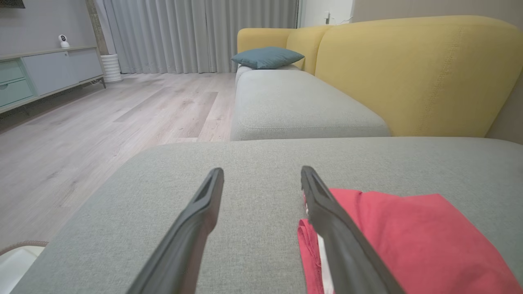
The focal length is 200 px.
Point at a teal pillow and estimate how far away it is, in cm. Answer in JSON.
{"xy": [269, 57], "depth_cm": 162.7}
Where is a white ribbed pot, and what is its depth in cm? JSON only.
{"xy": [109, 59], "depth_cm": 266.4}
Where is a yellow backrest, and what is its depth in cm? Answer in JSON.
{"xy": [429, 68], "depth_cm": 58.7}
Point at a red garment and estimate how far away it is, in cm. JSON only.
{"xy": [442, 259], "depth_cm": 18.8}
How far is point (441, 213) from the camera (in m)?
0.232
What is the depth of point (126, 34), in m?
3.195
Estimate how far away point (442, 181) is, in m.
0.332
